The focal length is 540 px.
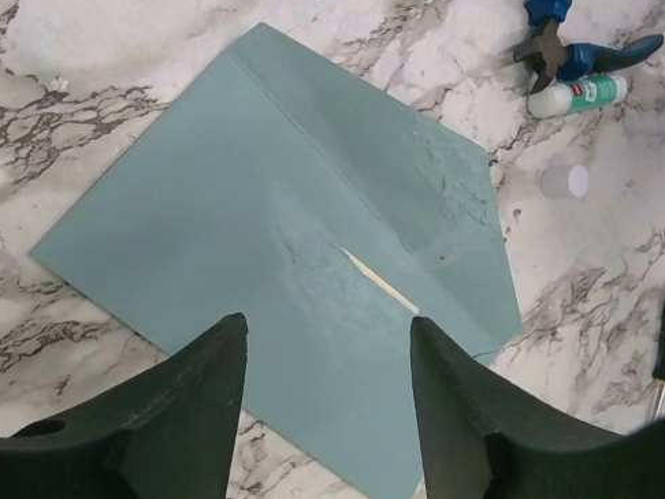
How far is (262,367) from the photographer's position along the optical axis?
240mm

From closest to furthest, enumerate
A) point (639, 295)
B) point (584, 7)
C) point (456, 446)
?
point (456, 446), point (584, 7), point (639, 295)

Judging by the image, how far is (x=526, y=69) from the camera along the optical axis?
31.9 centimetres

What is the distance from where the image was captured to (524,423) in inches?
2.92

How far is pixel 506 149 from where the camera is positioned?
0.314 metres

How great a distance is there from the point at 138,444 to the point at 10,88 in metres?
0.166

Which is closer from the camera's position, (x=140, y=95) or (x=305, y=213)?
(x=140, y=95)

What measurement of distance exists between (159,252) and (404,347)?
0.133m

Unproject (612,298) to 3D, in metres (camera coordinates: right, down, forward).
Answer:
(0.201, 0.035, 0.376)

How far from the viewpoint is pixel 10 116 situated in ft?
0.621

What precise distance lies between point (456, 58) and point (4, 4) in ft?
0.683

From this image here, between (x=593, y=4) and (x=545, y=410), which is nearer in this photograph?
(x=545, y=410)

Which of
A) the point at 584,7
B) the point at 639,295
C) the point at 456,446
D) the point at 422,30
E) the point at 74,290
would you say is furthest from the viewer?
the point at 639,295

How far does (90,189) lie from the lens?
0.202m

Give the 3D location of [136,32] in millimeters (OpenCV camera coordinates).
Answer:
(-75, -83, 209)

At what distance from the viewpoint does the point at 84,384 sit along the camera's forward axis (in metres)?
0.204

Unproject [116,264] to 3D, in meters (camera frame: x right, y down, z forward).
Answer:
(-0.082, 0.006, 0.208)

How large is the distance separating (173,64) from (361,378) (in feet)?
0.544

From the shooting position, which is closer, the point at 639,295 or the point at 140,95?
the point at 140,95

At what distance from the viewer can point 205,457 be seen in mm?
103

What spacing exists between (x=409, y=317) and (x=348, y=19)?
15.0 cm

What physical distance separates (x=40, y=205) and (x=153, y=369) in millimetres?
122

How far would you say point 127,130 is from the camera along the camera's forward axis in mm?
209
